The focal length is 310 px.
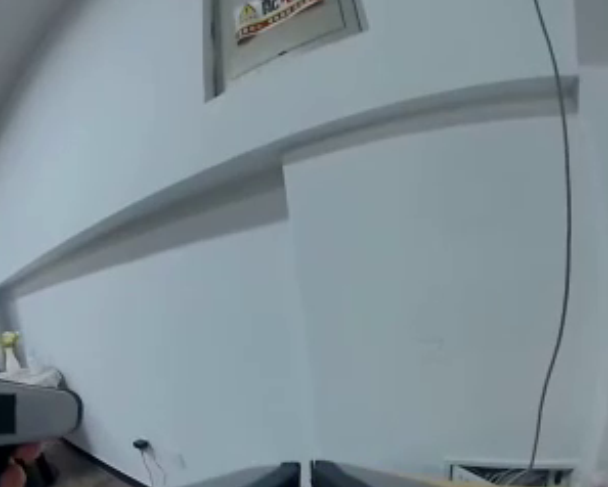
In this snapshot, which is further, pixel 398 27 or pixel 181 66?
pixel 181 66

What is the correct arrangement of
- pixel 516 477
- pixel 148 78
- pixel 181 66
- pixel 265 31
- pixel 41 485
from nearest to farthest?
pixel 516 477 < pixel 265 31 < pixel 181 66 < pixel 148 78 < pixel 41 485

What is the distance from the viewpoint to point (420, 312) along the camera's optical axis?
627 mm

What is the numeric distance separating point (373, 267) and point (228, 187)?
1.860 feet

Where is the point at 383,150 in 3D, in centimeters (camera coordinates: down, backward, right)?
(-20.7, -67.6, 17.3)

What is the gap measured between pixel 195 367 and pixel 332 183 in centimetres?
84.4

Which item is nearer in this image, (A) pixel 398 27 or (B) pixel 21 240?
(A) pixel 398 27

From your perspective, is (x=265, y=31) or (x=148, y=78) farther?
(x=148, y=78)

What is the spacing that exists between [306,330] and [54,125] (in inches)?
69.08

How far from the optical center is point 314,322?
740 mm

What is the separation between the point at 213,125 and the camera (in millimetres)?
838

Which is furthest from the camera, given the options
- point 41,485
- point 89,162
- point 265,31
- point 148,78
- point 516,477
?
point 41,485

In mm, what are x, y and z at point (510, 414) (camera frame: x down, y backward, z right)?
(346, -520, 449)

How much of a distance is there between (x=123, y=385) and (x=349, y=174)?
146.1 cm

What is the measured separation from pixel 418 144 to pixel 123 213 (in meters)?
1.034

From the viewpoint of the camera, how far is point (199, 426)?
1068mm

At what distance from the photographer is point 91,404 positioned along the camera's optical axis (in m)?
1.526

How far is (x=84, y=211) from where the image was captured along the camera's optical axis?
1189mm

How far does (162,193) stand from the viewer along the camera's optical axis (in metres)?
0.978

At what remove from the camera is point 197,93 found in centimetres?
87.9

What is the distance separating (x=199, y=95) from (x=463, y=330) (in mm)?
928

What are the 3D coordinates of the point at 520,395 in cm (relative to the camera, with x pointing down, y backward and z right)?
(30.0, -51.6, 46.1)

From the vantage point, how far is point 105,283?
4.461 ft
